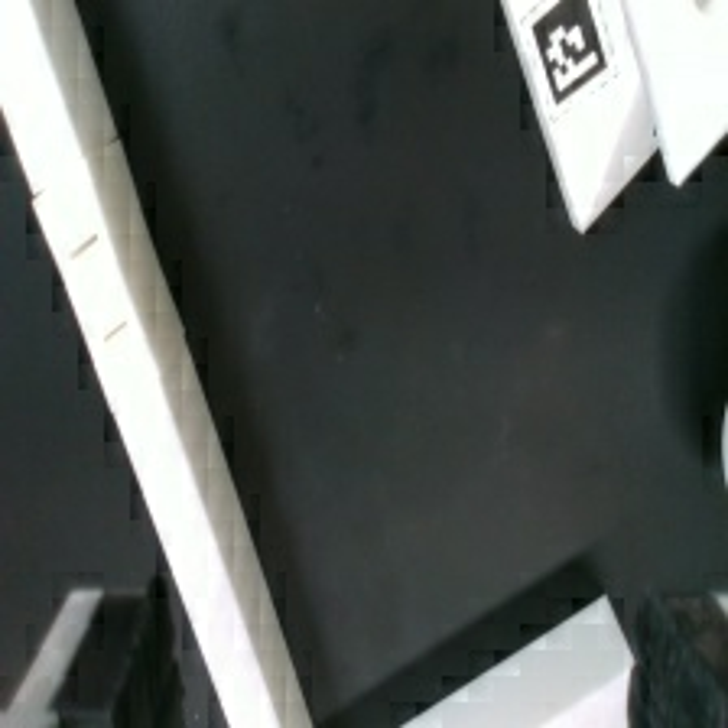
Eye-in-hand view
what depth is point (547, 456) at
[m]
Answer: 0.239
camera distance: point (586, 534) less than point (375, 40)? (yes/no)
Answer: No
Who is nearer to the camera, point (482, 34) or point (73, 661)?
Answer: point (73, 661)
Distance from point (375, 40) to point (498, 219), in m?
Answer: 0.066
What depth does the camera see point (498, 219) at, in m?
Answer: 0.216
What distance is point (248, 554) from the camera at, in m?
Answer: 0.225
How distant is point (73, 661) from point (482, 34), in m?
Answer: 0.183
